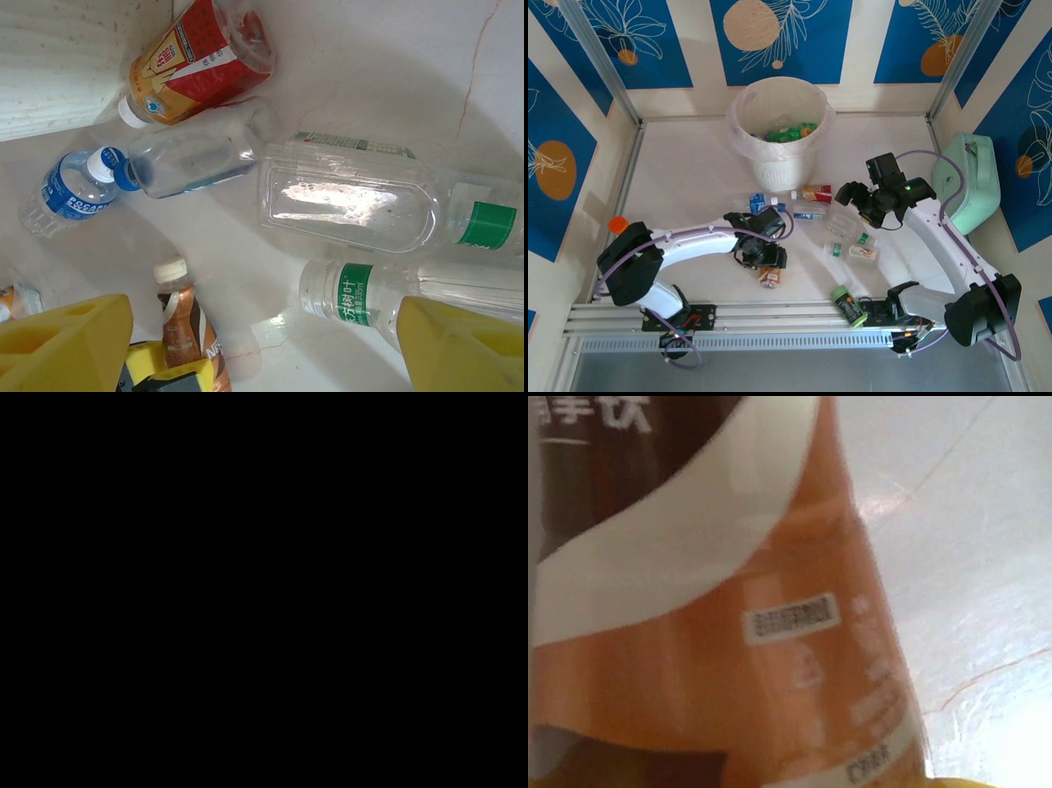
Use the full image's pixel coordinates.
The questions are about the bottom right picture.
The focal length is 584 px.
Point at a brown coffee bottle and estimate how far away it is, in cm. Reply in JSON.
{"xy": [709, 609], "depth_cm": 6.4}
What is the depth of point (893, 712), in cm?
7.4
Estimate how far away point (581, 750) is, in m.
0.068
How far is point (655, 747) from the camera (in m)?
0.065
